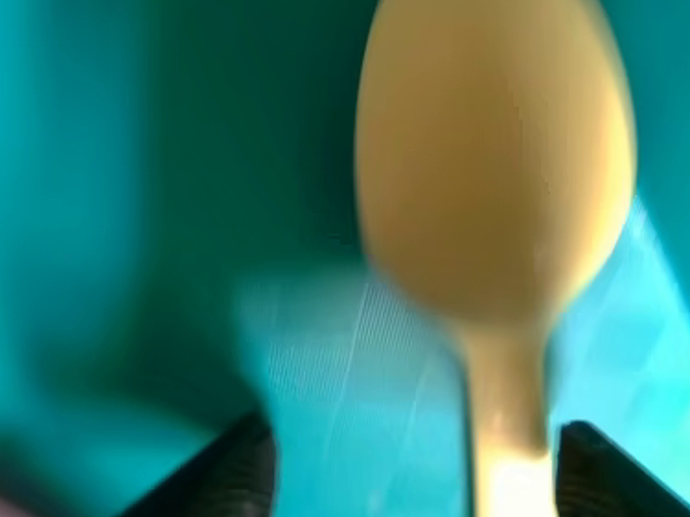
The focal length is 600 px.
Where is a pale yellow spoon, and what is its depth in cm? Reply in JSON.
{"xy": [495, 159], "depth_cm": 6.6}
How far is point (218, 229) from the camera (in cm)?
7.9
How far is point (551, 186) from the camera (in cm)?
6.8
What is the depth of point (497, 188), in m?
0.067
